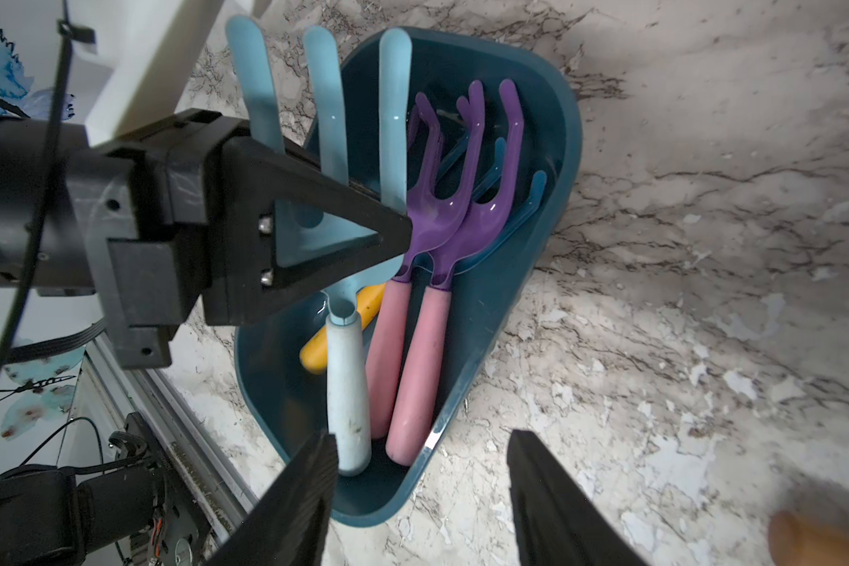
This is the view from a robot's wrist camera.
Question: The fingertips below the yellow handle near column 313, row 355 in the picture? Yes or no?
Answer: Yes.

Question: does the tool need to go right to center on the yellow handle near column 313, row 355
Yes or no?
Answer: No.

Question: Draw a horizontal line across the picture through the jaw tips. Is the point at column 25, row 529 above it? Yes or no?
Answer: No.

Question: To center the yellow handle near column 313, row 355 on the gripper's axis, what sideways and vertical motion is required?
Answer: Move the gripper 3.0 in to the left and 3.4 in down.

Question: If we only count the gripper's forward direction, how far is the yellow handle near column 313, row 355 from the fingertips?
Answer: That'd be 5.4 in.

